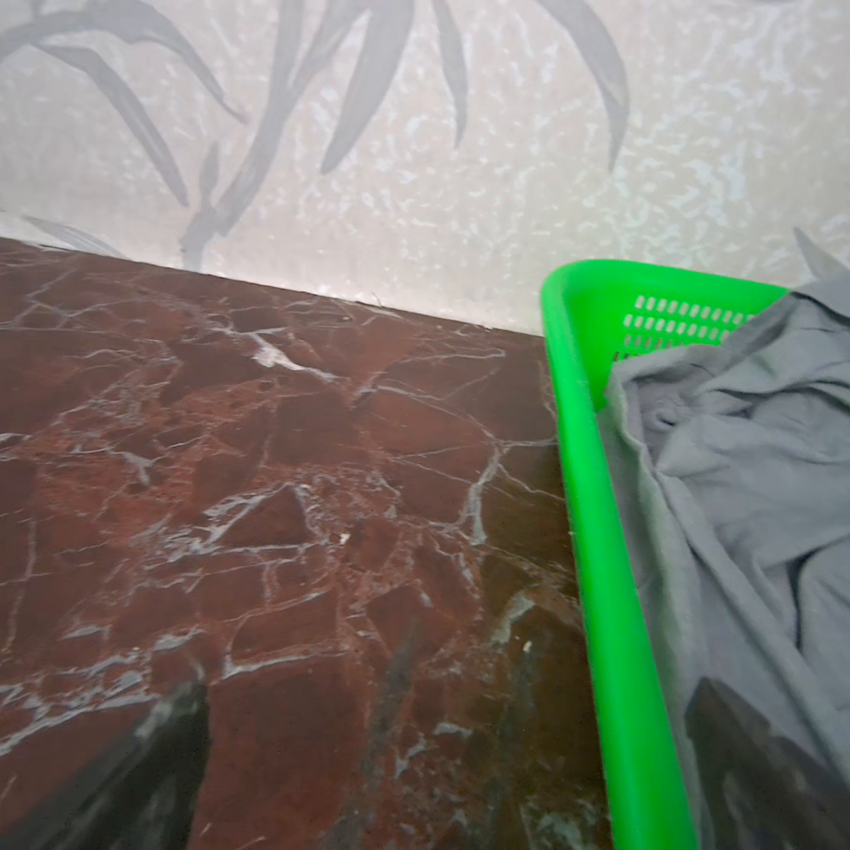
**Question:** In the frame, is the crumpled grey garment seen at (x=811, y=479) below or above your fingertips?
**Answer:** Above.

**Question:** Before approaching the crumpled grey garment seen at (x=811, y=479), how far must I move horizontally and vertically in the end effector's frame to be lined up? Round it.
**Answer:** Right 20 centimetres and down 5 centimetres.

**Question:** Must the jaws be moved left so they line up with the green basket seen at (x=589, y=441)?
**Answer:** No.

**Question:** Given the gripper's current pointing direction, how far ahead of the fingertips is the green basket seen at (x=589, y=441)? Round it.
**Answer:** 9 centimetres.

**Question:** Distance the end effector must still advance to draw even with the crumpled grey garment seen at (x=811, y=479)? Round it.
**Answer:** 16 centimetres.

